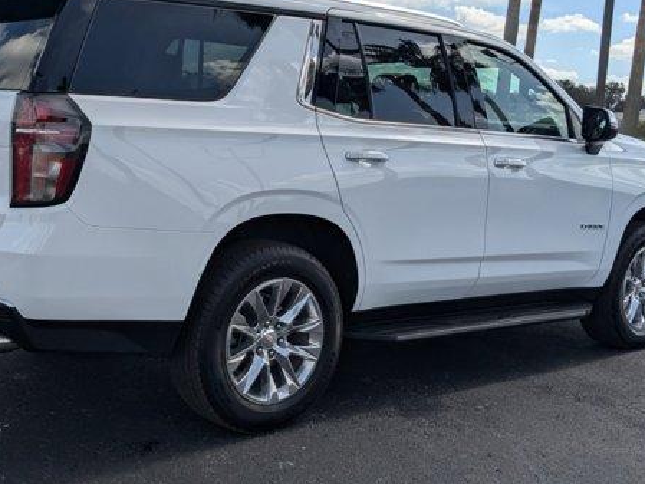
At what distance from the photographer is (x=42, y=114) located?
9.80 feet

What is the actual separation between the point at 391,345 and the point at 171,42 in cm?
279

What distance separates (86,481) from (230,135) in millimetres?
1517

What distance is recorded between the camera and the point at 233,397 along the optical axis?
354cm

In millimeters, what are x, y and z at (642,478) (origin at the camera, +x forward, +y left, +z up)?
(3597, -1374, -1018)

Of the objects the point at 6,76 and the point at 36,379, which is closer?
the point at 6,76

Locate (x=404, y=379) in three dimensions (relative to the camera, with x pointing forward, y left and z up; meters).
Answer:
(4.67, -0.46, -0.79)

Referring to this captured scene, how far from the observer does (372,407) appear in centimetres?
419

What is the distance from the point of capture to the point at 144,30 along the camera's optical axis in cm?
328

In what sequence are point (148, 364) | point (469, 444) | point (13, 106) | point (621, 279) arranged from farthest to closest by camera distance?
point (621, 279), point (148, 364), point (469, 444), point (13, 106)

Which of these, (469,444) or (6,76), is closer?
(6,76)

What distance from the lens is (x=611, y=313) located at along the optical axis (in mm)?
5381

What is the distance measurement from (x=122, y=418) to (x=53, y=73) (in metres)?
1.68

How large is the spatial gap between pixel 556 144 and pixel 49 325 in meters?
3.17

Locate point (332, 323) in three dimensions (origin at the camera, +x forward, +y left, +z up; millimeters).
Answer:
(3848, -46, -388)

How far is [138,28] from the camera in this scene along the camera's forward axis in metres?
3.27

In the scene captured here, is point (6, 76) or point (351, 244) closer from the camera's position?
point (6, 76)

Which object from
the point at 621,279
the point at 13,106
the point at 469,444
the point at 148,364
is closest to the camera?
the point at 13,106

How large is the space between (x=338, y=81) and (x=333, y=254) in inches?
33.3

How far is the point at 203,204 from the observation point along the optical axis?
3.29 meters

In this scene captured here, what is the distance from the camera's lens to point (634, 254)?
5.44 m

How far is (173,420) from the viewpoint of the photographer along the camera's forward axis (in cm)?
383

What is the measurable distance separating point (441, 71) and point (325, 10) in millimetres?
856
